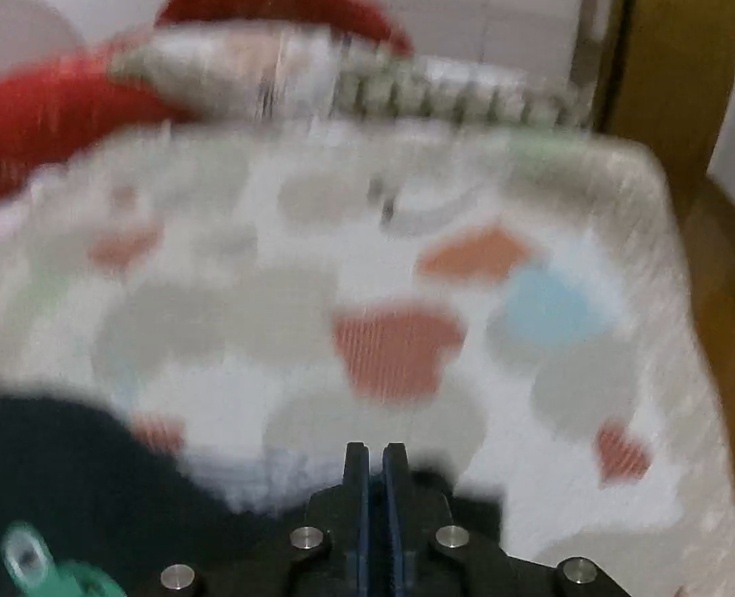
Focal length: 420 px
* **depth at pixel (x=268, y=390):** 9.7 in
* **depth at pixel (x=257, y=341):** 10.9 in
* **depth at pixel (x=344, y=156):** 20.0 in
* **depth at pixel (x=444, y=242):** 14.2 in
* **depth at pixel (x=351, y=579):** 2.4 in
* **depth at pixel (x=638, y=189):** 14.0 in
